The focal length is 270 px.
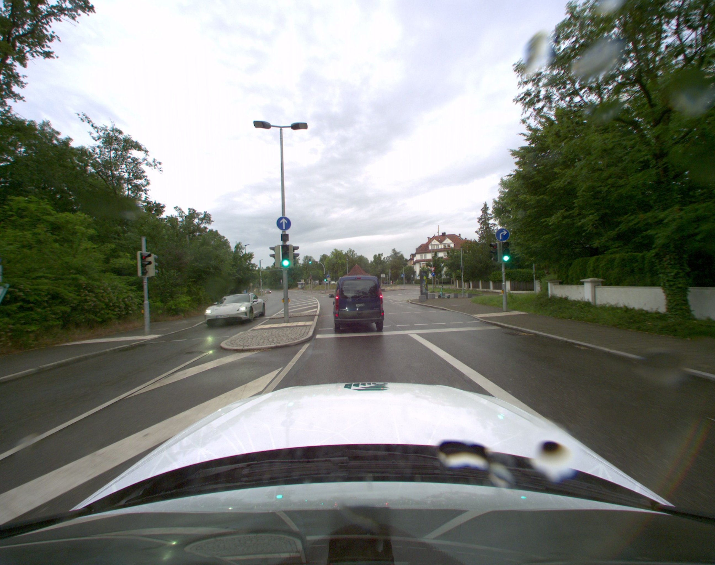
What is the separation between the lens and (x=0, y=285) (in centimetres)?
823

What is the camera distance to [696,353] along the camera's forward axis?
15.9 ft

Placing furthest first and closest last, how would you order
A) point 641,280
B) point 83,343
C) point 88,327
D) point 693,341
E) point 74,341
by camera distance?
point 88,327
point 74,341
point 83,343
point 641,280
point 693,341

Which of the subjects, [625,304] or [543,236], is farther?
[543,236]

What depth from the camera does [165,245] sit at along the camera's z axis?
19.1 meters

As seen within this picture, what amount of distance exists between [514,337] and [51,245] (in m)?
16.8

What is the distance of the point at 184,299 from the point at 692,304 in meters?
21.6

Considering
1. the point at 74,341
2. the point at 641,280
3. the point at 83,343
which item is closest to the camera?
the point at 641,280

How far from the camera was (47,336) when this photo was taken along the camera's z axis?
9487mm

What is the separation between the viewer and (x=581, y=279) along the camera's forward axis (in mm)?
10042

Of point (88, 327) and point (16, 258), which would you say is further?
point (88, 327)

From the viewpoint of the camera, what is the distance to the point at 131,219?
69.4ft

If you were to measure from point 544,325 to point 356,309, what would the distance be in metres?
5.83

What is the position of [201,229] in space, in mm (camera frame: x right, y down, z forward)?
(-33370, -10577, 55386)

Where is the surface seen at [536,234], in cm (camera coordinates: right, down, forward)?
(789, -210, 1211)

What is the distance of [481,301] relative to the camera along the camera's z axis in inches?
625

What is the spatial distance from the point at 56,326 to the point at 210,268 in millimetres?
10635

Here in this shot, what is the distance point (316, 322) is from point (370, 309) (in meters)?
3.38

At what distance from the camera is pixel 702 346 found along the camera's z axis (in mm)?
5189

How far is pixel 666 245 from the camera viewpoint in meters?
6.59

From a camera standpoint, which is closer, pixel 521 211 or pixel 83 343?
pixel 83 343

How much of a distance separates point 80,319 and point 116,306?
1.78 metres

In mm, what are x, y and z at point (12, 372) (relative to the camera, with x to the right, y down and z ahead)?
(-7376, 1908, 5644)
